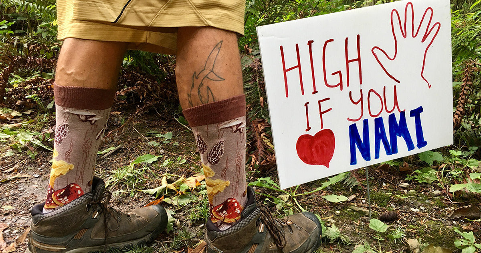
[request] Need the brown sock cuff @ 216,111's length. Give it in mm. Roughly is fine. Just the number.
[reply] 104
